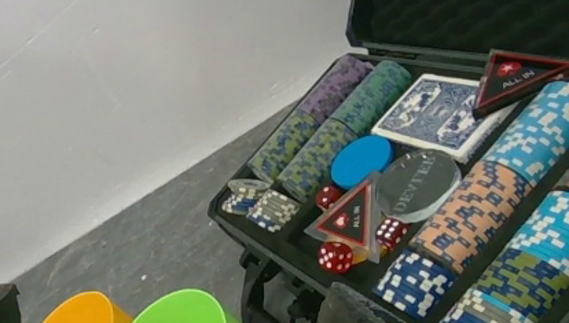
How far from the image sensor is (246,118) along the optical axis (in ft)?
2.435

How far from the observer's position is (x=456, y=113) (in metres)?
0.454

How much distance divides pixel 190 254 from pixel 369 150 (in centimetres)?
23.9

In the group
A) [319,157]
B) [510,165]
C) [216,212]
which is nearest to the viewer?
[510,165]

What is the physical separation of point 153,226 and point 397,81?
33.8 cm

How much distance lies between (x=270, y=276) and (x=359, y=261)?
0.268ft

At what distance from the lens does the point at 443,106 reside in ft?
1.535

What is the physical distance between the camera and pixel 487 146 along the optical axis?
0.425 m

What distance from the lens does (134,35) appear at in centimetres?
67.1

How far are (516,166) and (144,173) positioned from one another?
20.07 inches

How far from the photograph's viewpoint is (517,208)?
377 mm

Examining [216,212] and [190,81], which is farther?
[190,81]

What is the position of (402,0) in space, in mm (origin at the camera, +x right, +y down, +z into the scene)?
(100, -140, 572)

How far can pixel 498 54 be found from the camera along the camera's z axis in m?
0.456

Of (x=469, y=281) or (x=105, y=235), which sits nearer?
(x=469, y=281)

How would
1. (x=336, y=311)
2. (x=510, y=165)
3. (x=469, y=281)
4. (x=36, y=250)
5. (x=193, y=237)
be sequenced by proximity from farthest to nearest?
(x=36, y=250) → (x=193, y=237) → (x=510, y=165) → (x=469, y=281) → (x=336, y=311)

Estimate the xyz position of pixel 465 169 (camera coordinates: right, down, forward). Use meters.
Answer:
(0.116, 0.007, 0.421)

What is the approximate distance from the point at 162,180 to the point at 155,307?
0.462m

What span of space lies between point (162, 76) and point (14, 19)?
0.586 feet

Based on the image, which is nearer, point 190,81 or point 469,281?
point 469,281

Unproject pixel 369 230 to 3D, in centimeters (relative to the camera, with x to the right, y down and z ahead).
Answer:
(5.7, 4.9, 42.9)

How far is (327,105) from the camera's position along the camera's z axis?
0.550m

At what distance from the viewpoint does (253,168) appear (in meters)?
0.551
